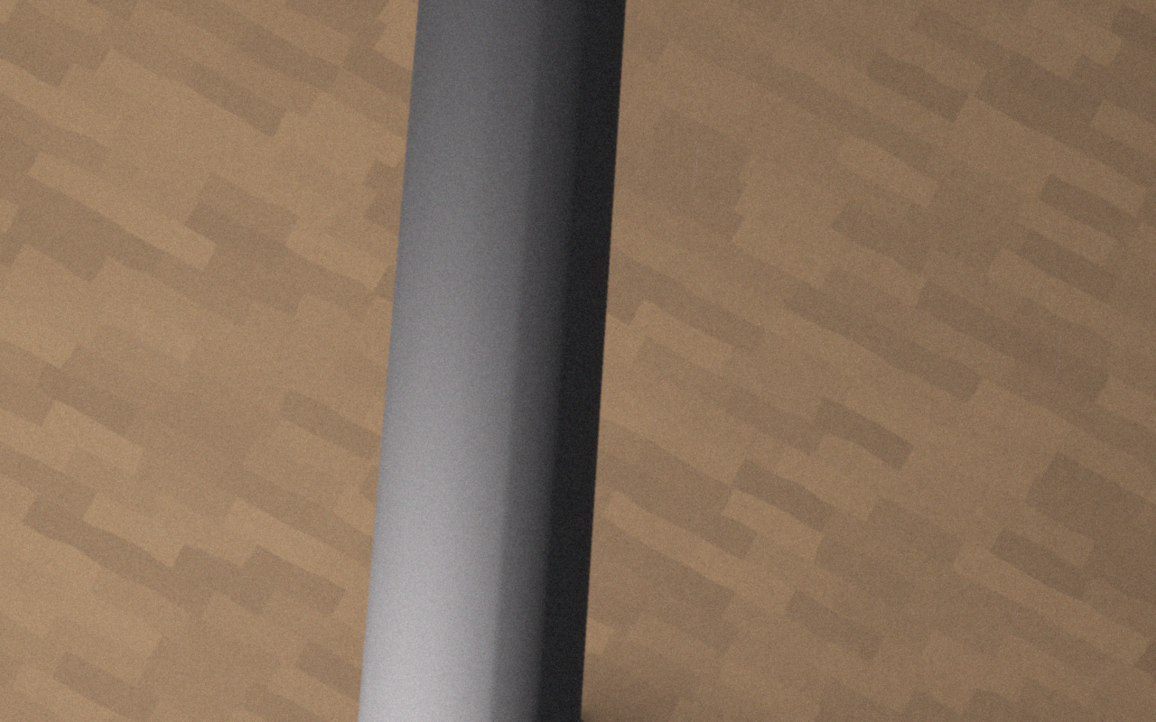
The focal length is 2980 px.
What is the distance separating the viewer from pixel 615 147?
0.804 meters

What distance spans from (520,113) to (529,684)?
0.492ft

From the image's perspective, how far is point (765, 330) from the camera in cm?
132.6

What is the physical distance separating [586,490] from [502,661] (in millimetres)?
55

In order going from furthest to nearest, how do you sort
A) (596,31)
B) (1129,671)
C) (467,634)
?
(1129,671) > (596,31) > (467,634)

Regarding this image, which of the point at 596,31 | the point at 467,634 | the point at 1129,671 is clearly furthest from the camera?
the point at 1129,671

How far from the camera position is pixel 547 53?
0.785m

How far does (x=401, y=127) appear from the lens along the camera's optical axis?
1.330 meters

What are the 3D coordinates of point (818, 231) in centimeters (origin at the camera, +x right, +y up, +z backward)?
(10.7, 5.8, -132.8)

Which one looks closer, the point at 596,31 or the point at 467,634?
the point at 467,634

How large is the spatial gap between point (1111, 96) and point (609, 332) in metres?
0.248

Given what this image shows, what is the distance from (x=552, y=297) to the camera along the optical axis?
76.9cm

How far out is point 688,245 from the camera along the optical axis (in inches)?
52.29

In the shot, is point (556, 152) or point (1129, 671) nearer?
point (556, 152)

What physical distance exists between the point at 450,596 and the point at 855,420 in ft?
1.976

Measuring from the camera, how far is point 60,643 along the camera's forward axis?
1320 mm

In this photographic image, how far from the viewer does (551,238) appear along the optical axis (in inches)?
30.44

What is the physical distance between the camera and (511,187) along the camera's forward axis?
77.4 cm

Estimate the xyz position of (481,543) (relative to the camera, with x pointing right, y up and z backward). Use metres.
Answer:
(-0.024, -0.046, -0.747)

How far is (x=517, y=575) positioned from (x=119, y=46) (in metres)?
0.645

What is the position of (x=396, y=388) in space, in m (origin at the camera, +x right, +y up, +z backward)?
(-0.047, -0.007, -0.773)

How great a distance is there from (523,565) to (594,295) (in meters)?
0.078
